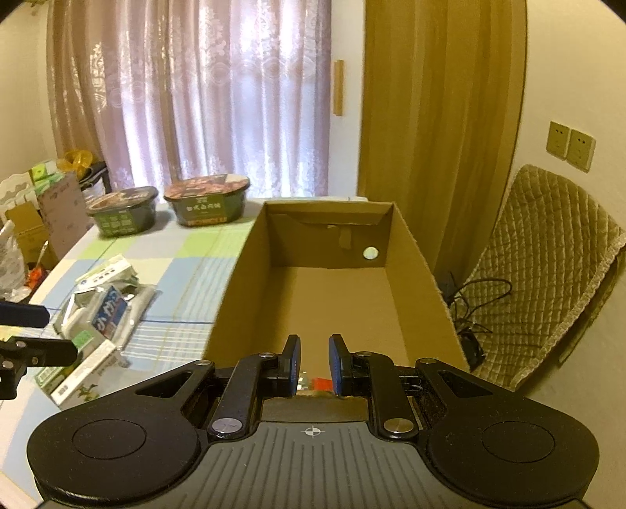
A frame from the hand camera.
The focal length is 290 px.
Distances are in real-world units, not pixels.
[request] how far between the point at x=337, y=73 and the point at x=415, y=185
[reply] 53.3 cm.
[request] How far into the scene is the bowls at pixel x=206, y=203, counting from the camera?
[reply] 62.4 cm.
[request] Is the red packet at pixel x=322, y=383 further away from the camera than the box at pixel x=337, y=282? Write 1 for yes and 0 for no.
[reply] 0
